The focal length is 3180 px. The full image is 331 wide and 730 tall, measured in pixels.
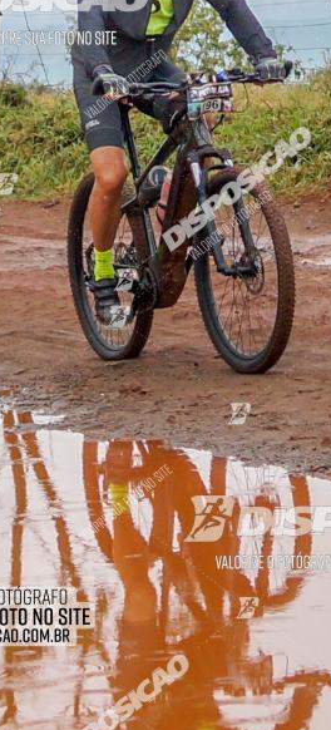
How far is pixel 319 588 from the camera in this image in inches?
369

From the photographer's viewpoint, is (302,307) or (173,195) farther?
(302,307)

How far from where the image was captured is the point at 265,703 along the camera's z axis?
781 cm

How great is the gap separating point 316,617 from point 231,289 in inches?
229

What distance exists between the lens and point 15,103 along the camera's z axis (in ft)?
122

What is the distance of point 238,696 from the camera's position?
793cm

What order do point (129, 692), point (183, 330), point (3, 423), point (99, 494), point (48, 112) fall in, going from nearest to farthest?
point (129, 692) < point (99, 494) < point (3, 423) < point (183, 330) < point (48, 112)

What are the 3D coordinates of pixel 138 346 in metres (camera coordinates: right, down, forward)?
(-0.14, -0.09, 16.25)

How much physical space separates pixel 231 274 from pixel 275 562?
14.8 feet

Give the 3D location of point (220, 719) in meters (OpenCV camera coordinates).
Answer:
(0.13, 0.85, 7.66)

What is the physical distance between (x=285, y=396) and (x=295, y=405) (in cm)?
29

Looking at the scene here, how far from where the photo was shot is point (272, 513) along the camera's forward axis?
11078mm

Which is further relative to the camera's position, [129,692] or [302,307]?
[302,307]

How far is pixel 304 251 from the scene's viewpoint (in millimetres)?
22117

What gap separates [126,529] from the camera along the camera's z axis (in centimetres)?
1092

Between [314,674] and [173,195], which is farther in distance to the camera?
[173,195]

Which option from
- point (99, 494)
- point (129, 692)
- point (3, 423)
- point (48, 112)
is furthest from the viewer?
point (48, 112)

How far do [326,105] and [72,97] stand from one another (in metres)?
7.88

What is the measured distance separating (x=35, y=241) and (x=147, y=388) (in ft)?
34.0

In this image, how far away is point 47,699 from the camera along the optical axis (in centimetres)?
800

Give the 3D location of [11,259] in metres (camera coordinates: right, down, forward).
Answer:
(-1.16, -0.80, 23.91)

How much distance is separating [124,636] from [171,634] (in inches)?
5.1

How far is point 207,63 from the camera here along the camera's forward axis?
35.0 meters
